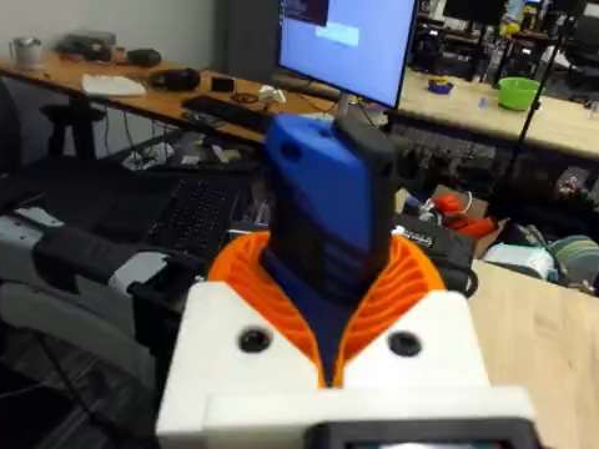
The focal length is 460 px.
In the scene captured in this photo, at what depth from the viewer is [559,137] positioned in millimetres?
2052

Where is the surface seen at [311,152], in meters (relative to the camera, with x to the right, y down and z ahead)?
(0.004, -0.024, 0.154)

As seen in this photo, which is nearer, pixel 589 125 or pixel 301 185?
pixel 301 185

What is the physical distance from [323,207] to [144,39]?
320.2 cm

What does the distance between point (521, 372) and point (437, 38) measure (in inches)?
111.32

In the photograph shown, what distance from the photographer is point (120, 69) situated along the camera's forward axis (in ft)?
6.66

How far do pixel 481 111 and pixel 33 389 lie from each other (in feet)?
7.58

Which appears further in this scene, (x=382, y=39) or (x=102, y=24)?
(x=102, y=24)

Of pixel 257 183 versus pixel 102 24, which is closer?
pixel 257 183

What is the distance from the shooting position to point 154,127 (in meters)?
3.24

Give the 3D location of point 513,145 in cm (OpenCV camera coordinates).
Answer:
(102.2, -37.9, 214.4)

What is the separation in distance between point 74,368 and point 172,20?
265.2 centimetres

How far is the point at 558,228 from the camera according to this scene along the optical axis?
2.06 meters

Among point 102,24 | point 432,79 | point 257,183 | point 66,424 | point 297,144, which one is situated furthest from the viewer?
point 432,79

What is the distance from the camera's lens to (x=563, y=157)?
200.2cm

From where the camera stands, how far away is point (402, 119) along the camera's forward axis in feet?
7.68

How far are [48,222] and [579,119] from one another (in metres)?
2.67

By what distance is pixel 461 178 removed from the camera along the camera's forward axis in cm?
274.9

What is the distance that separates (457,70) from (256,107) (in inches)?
92.96

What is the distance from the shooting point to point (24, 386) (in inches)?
49.90

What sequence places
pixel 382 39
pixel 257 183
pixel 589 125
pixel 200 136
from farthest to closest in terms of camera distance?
pixel 200 136
pixel 589 125
pixel 382 39
pixel 257 183

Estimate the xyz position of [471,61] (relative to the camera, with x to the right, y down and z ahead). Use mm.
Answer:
(1490, -1416, 3895)

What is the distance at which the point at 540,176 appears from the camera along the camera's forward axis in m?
2.30
